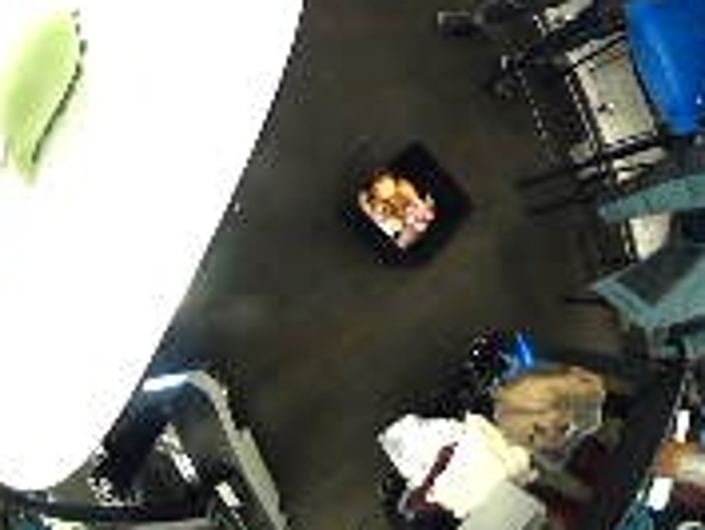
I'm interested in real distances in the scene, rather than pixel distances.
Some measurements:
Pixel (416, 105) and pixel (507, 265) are 32.4 inches apart.
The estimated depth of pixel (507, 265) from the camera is 47.9 inches.
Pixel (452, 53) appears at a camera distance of 47.1 inches.
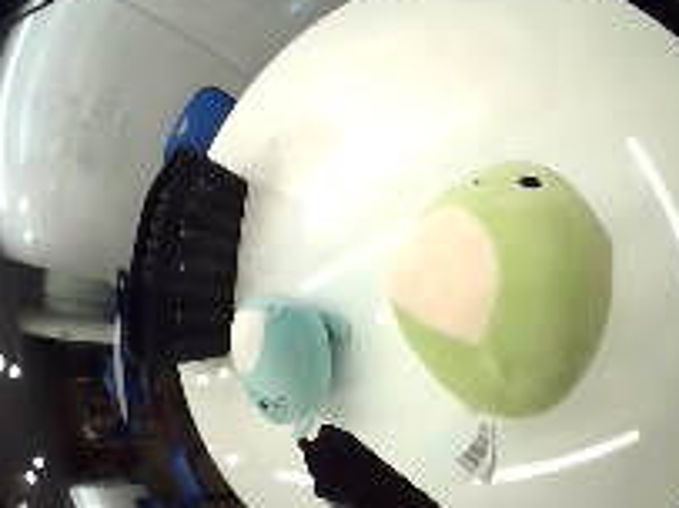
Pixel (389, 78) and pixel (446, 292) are 12.4 inches apart.
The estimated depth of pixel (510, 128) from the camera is 6.9 inches.
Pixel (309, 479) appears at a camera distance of 9.5 inches.
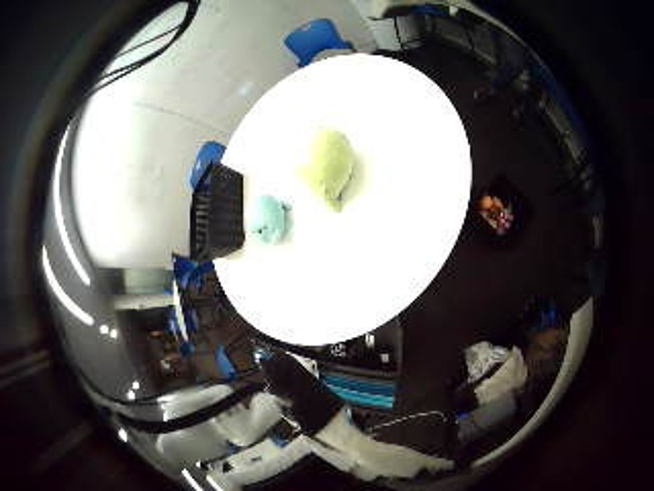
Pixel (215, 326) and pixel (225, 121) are 130.1 inches apart.
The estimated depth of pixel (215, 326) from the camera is 89.7 inches.
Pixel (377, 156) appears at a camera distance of 10.8 inches.
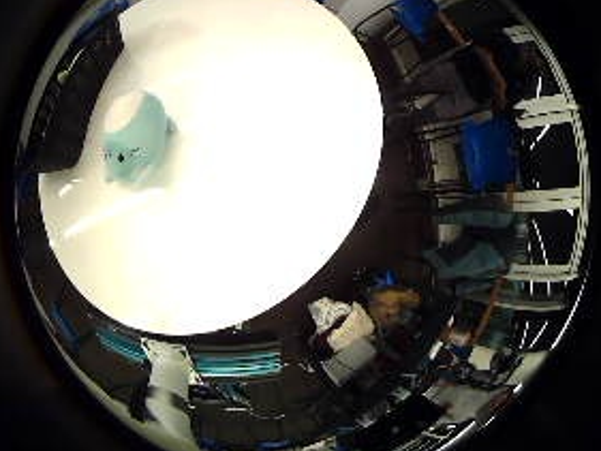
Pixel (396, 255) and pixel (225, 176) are 70.1 inches apart.
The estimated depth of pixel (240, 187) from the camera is 9.3 inches.
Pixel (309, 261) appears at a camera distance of 11.7 inches.
